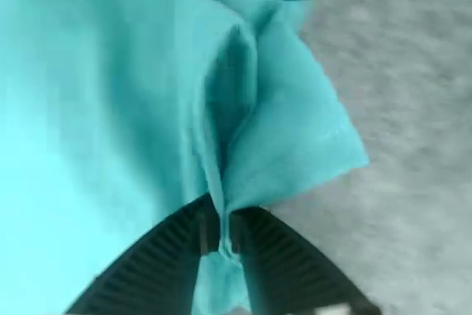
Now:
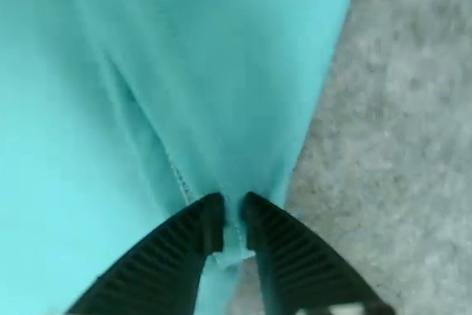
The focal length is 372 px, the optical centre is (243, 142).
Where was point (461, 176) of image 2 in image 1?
[374, 241]
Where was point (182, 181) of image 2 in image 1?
hidden
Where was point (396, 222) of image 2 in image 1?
hidden
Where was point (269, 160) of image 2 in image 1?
hidden
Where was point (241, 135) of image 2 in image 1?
hidden
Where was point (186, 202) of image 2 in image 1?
hidden
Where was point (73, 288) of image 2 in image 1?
out of view
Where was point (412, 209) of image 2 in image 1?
hidden
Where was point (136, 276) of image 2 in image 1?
on the gripper
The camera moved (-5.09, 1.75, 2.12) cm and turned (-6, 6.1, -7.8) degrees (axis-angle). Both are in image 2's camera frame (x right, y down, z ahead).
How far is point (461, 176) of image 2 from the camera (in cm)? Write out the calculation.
In image 1: (374, 241)
Lens distortion: small
Without the rotation = (374, 241) rotated by (6, -6.1, 7.8) degrees = (317, 211)
Disparity in x = 317 - 461 = -144 px
Pixels from centre = 317 - 243 = 74 px
Depth = (focal length * move right - pixels from centre * move ahead) / disparity = (372 * (-5.09) - 74 * 2.12) / (-144) = (-1893.48 - 156.88) / (-144) = -2050.36 / (-144) = 14.2 cm
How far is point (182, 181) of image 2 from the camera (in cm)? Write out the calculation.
In image 1: hidden, so can't triangulate
Depth by eye ≈ 13.7 cm
